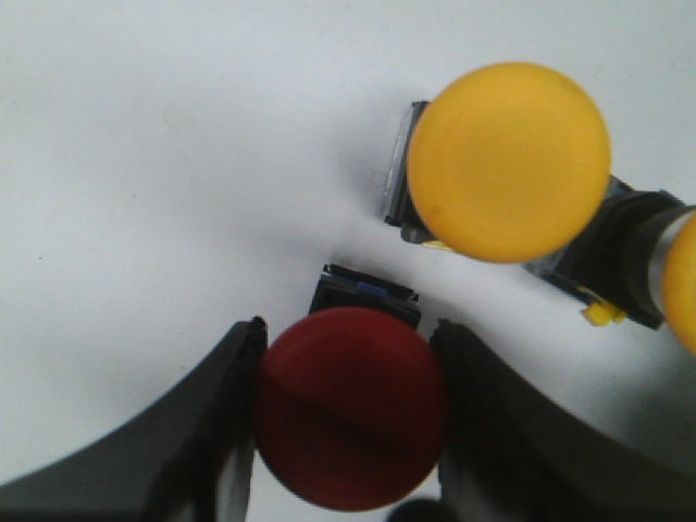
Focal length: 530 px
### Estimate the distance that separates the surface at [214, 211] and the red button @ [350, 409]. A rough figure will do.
9 centimeters

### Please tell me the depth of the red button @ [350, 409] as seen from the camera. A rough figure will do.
10 centimeters

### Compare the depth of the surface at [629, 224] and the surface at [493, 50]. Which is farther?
the surface at [493, 50]

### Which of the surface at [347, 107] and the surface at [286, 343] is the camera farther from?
the surface at [347, 107]

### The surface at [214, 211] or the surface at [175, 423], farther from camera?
the surface at [214, 211]

